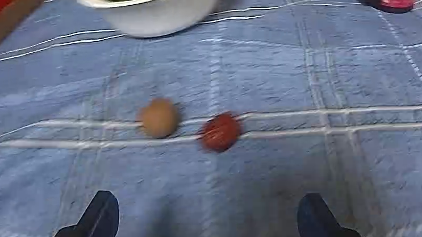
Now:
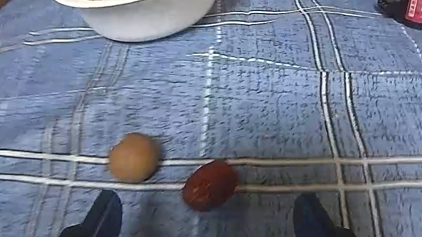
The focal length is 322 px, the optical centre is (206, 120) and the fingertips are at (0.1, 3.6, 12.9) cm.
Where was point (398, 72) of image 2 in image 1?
[373, 45]
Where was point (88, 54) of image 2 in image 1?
[111, 50]
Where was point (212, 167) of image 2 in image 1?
[223, 117]
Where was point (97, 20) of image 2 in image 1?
[119, 18]
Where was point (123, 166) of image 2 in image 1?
[151, 125]
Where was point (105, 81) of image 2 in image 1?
[128, 68]
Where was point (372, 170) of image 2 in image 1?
[352, 117]
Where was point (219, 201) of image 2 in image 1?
[229, 143]
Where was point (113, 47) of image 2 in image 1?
[132, 43]
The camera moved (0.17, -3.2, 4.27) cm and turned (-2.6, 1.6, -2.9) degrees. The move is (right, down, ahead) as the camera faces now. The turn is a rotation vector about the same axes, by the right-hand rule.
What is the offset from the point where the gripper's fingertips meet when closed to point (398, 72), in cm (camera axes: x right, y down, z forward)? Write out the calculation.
Same point in image 1: (373, 45)
Lens distortion: too large to triangulate
Depth ≈ 19.2 cm
Right of the camera ≈ 13.3 cm
Down from the camera ≈ -3.3 cm
From the fingertips = (right, down, depth) - fingertips = (13.3, -3.3, 19.2) - (0.1, 3.6, 12.9) = (13.2, -6.9, 6.3) cm
Would the fingertips close on that exact spot? no
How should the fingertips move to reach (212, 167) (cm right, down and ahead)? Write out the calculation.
Same point in image 1: (223, 117)
Lens distortion: small
Corrected for the turn = (223, 117) rotated by (2.6, -1.6, 2.9) degrees = (215, 103)
Disparity in y = 103 - 167 = -64 px
Pixels from centre = 103 - 120 = -17 px
Depth = (focal length × move down - pixels from centre × move ahead) / disparity = (322 × (-3.2) - (-17) × 4.27) / (-64) = (-1030.4 - (-72.59)) / (-64) = -957.81 / (-64) = 15.0 cm
Right of the camera = (x - centre x) × depth / focal length = (212 - 206) × 15.0 / 322 = 0.3 cm
Down from the camera = (y - centre y) × depth / focal length = (167 - 120) × 15.0 / 322 = 2.2 cm
From the fingertips = (right, down, depth) - fingertips = (0.3, 2.2, 15.0) - (0.1, 3.6, 12.9) = (0.2, -1.4, 2.1) cm
Would the fingertips close on that exact spot? no
